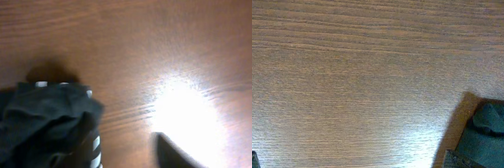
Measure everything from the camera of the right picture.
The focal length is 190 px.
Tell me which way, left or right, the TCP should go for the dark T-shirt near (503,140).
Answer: right
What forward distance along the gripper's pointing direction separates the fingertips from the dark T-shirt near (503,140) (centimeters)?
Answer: 10.5
